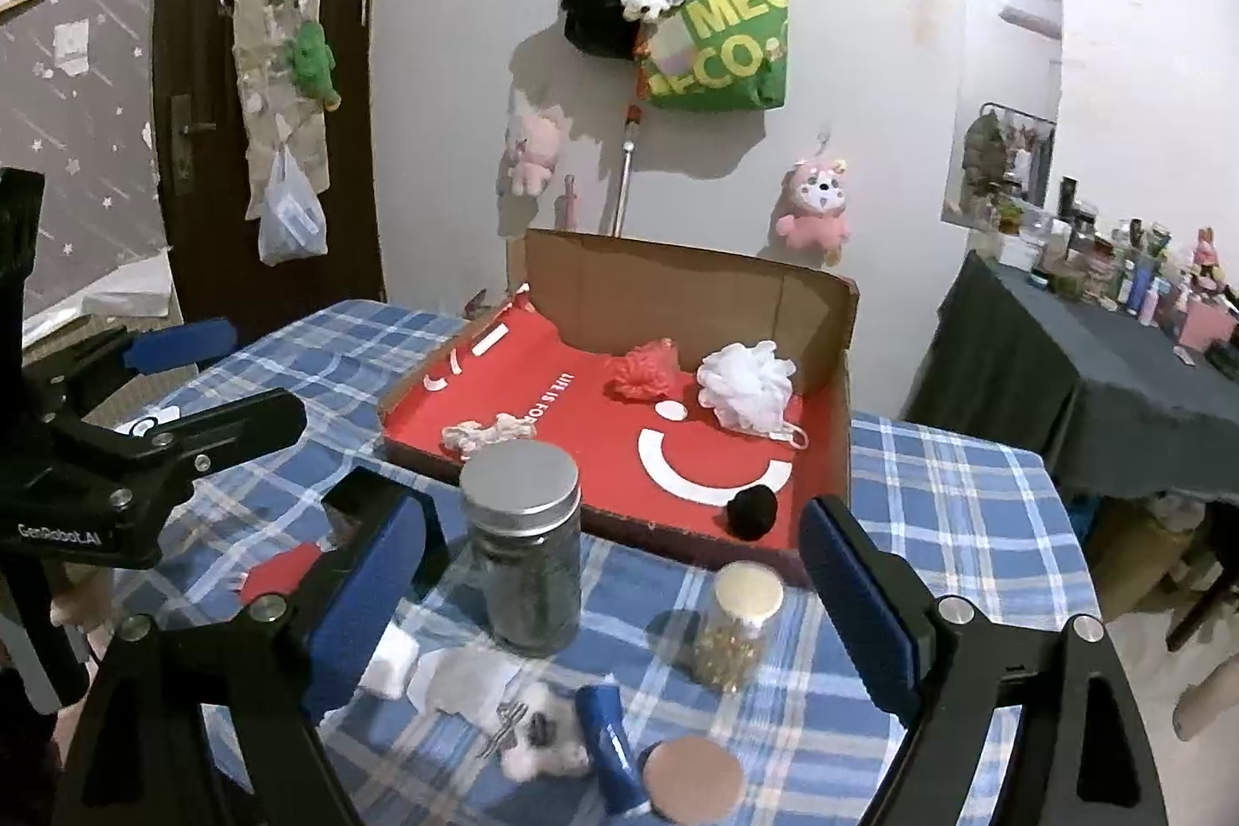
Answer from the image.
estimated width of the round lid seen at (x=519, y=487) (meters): 0.054
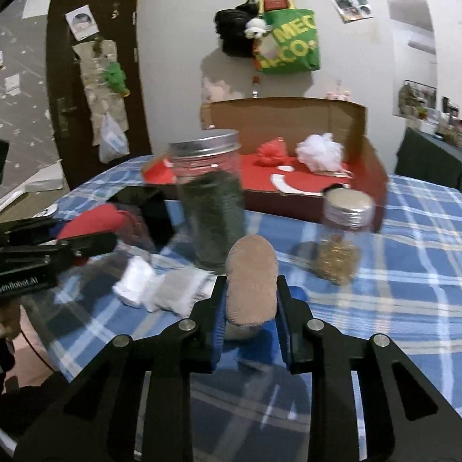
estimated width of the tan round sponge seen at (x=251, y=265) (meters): 0.023
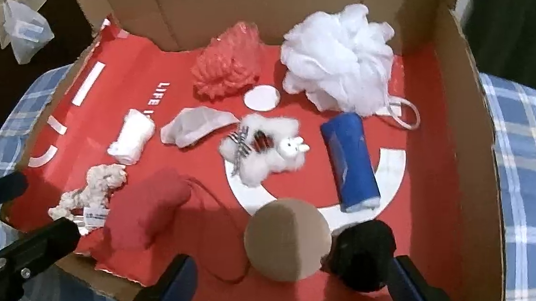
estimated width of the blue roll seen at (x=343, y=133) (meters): 0.026
